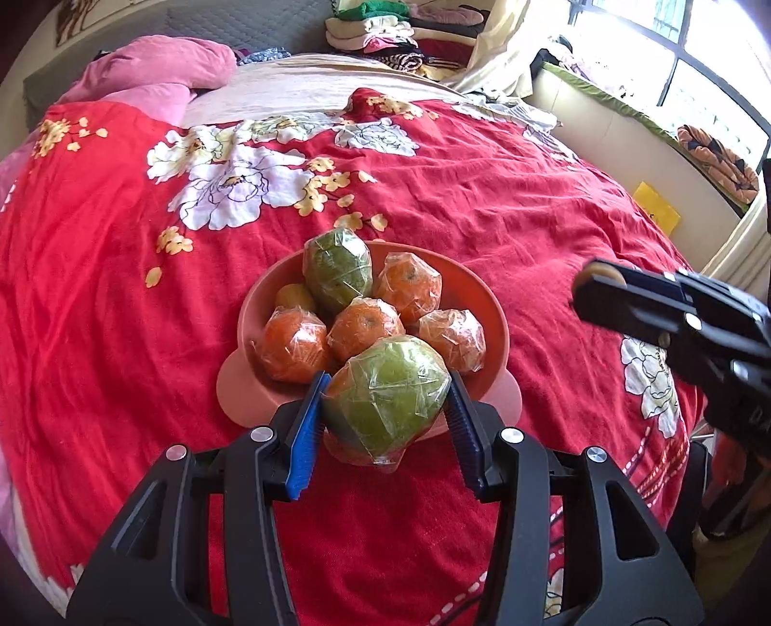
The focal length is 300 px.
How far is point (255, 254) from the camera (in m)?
0.198
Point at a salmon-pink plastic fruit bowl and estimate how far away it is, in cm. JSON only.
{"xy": [250, 398], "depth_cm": 13.2}
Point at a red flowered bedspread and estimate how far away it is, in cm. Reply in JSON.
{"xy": [138, 229], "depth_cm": 20.0}
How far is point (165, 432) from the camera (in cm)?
11.9
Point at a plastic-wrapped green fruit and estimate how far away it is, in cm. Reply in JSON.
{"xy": [336, 259], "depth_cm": 16.2}
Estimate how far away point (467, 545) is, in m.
0.111
